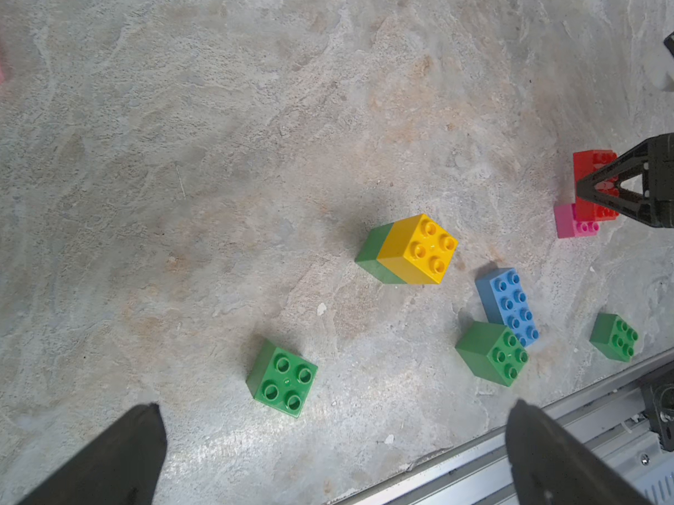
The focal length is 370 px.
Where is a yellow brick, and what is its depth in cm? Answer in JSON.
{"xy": [419, 245], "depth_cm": 23.1}
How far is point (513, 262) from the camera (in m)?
0.351
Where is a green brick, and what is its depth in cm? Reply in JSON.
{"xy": [282, 375], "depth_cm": 22.9}
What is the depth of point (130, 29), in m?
0.264
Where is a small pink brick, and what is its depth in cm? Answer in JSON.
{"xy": [571, 229], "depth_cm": 36.5}
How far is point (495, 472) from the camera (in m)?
0.310
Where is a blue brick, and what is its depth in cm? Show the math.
Position in the image: (504, 299)
Edge pixels: (486, 316), (527, 303)
Size in the image = √((527 − 486)² + (316 − 303)²) = 43 px
Physical size ≈ 3.7 cm
Distance = focal length × physical size / size in the image = 370 × 3.7 / 43 = 31.8 cm
